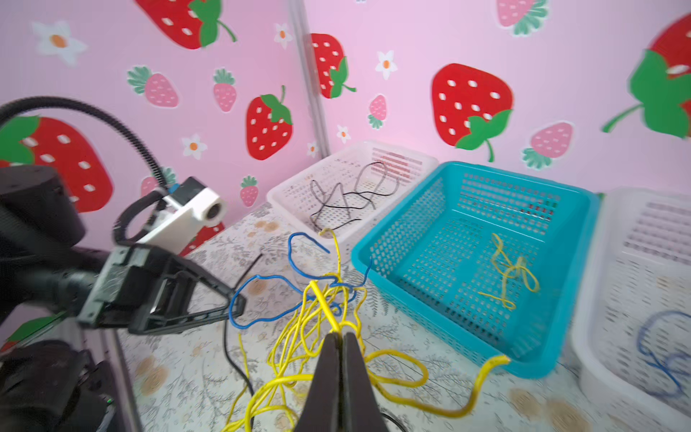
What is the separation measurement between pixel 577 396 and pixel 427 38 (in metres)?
0.616

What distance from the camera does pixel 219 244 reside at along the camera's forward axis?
2.067ft

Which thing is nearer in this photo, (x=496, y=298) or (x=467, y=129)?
(x=496, y=298)

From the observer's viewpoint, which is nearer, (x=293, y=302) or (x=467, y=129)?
(x=293, y=302)

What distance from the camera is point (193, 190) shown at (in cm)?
25.5

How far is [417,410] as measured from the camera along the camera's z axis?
1.007 ft

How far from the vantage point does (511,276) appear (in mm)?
418

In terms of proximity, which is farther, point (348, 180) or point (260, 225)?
point (348, 180)

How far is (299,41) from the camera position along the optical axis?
0.726 meters

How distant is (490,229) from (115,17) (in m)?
0.835

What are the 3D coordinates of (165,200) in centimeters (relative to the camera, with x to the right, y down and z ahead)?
(-18.4, -1.0, 25.3)

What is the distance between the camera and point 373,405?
62mm

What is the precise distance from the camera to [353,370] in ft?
0.237

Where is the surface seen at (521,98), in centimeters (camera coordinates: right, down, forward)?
(34.7, -20.3, 46.7)

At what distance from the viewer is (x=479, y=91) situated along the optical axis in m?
0.510

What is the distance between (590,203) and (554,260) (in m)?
0.100

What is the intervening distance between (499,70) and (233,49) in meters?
0.616

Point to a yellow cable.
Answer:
(324, 304)
